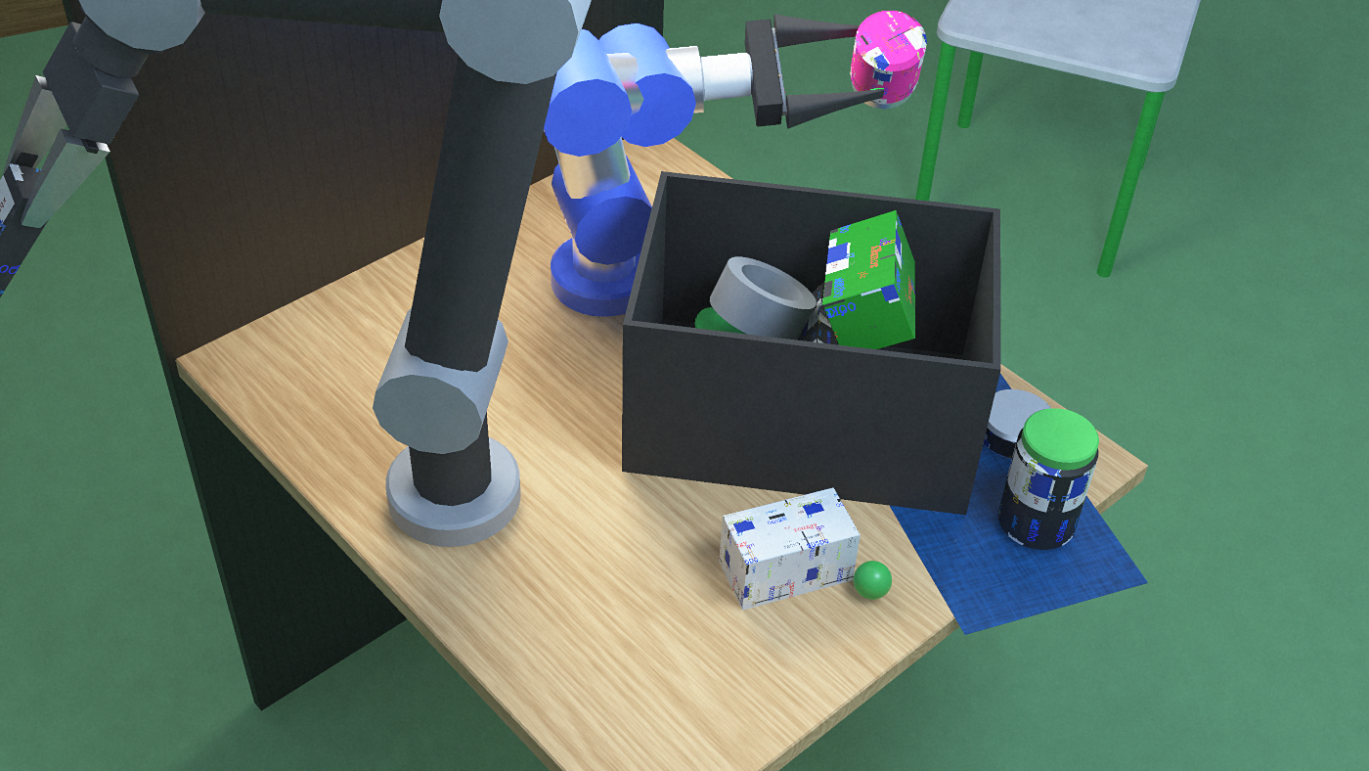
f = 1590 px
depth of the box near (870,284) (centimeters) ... 162
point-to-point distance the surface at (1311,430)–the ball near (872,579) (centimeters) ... 155
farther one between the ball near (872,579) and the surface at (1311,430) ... surface at (1311,430)
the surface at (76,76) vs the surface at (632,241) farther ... surface at (632,241)
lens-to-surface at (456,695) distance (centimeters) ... 239
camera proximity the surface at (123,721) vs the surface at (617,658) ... surface at (617,658)
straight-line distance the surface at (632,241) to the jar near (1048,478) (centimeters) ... 57
